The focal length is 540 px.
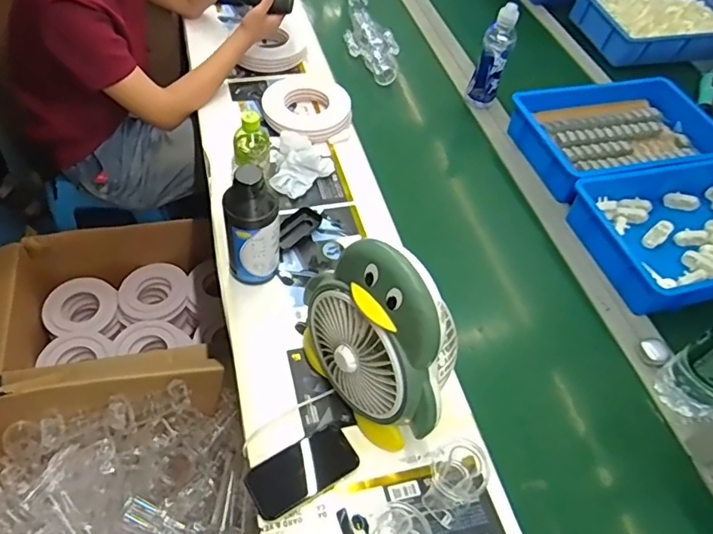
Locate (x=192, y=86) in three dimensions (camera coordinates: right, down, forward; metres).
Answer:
(-0.366, -0.400, 1.167)

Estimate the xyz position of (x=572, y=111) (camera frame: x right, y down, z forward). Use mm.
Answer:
(492, -357, 1270)

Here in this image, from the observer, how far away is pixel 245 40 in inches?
46.32

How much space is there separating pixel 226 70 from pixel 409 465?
916 mm

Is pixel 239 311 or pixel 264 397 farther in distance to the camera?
pixel 239 311

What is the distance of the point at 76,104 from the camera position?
114.4 cm

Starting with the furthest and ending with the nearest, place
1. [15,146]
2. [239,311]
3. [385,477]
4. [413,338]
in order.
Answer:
[15,146] > [239,311] > [385,477] > [413,338]

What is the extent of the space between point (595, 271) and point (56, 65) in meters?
1.164

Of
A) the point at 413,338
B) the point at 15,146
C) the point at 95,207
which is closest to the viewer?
the point at 413,338

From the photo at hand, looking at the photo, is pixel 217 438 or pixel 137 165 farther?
pixel 137 165

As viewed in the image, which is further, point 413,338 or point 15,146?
point 15,146

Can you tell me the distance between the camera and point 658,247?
3.597ft

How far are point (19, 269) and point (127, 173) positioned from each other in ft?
1.329

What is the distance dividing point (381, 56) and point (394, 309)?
3.007 feet

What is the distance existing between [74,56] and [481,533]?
3.535 feet

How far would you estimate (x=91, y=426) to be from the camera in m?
0.937

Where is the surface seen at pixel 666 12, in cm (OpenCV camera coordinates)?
(87.5, -72.3, 158.8)

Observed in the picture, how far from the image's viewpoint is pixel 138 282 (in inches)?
58.79

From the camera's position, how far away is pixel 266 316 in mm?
894

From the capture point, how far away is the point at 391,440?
0.758 m

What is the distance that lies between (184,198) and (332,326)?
859 millimetres

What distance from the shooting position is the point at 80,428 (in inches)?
36.87

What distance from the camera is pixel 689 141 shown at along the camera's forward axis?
1.261 m
